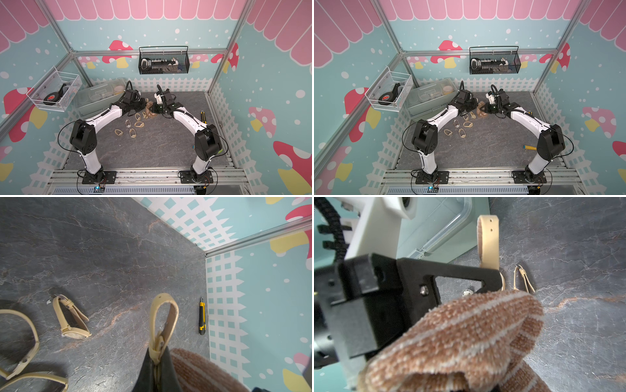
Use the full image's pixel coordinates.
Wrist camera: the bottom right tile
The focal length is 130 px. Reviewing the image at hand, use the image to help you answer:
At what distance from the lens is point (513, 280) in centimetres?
29.6

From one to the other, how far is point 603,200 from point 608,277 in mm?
124

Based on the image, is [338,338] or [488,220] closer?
[338,338]

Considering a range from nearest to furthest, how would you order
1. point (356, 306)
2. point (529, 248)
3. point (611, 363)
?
point (356, 306)
point (611, 363)
point (529, 248)

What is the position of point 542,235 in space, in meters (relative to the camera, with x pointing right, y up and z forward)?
(0.152, 0.114, 0.264)

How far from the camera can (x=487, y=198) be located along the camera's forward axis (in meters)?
0.372

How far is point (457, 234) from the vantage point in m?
0.328

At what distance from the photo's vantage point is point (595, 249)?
0.677 ft

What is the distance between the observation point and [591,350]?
195 millimetres

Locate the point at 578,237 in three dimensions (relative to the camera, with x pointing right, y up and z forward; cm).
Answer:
(19.4, 9.4, 22.3)

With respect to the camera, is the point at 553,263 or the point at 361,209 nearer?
the point at 361,209

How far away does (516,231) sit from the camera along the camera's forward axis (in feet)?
1.004

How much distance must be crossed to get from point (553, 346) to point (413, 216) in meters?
0.275

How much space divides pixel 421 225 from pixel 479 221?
24.3cm

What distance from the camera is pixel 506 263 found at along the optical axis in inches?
12.35

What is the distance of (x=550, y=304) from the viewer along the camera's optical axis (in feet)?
0.787

